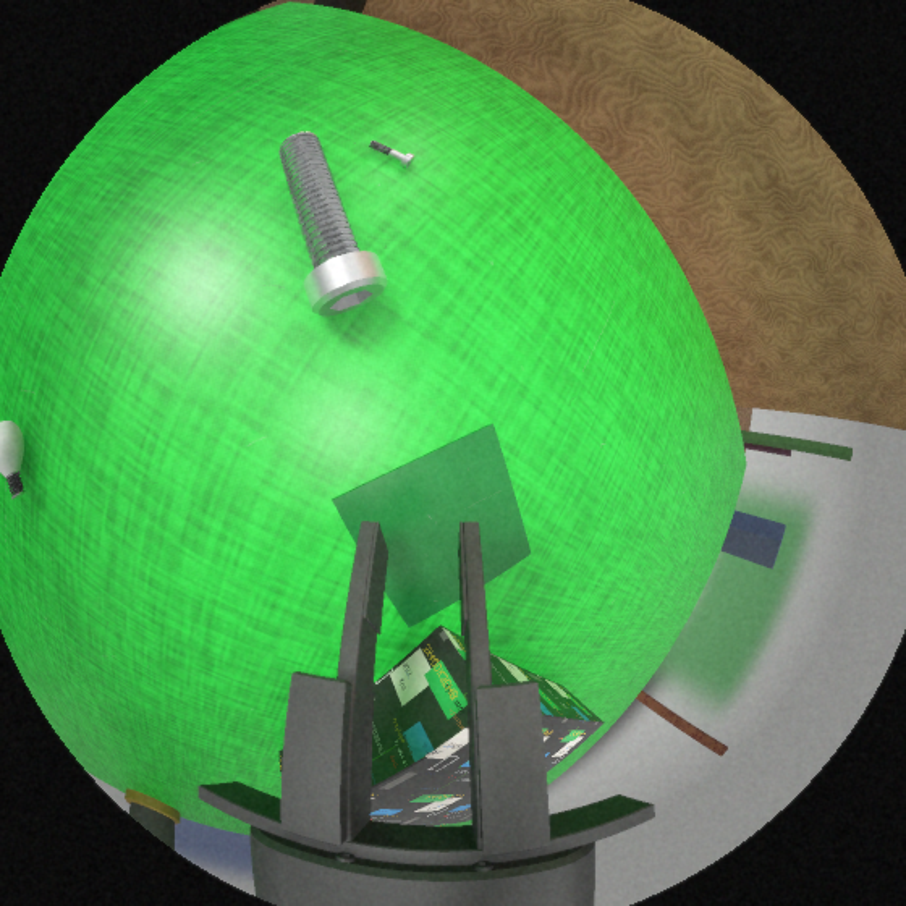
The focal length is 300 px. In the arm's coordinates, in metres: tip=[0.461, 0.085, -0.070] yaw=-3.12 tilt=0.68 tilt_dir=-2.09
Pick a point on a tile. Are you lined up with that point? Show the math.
Tile: at (432, 516)
Where the gripper would land if it went straight down: (404, 517)
Gap right in the image: about 0.015 m
Gap up in the image: about -0.001 m
Image right, in the arm's axes = (cos(yaw), sin(yaw)) = (cos(-3.12), sin(-3.12)) = (-1.000, -0.022)
Image up, in the arm's axes = (-sin(yaw), cos(yaw)) = (0.022, -1.000)
Move = gap right * image right + gap up * image up = 0.015 * (-1.000, -0.022) + (-0.001) * (0.022, -1.000) = (-0.015, 0.001) m
New position = tip + move = (0.461, 0.085) + (-0.015, 0.001) = (0.446, 0.086) m
Distance to move = sqrt((-0.015)^2 + 0.001^2) = 0.015 m
Lined up (within 0.02 m)? 0.015 < 0.02, so yes
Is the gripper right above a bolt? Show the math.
Bolt: at (327, 232)
Where the gripper would land if it went straight down: (404, 517)
Gap right in the image: about -0.034 m
Gap up in the image: about 0.119 m
Image right, in the arm's axes = (cos(yaw), sin(yaw)) = (cos(-3.12), sin(-3.12)) = (-1.000, -0.022)
Image up, in the arm's axes = (-sin(yaw), cos(yaw)) = (0.022, -1.000)
Move = gap right * image right + gap up * image up = -0.034 * (-1.000, -0.022) + 0.119 * (0.022, -1.000) = (0.037, -0.118) m
New position = tip + move = (0.461, 0.085) + (0.037, -0.118) = (0.498, -0.033) m
Distance to move = sqrt(0.037^2 + (-0.118)^2) = 0.124 m
Lined up (within 0.02 m)? 0.124 >= 0.02, so no
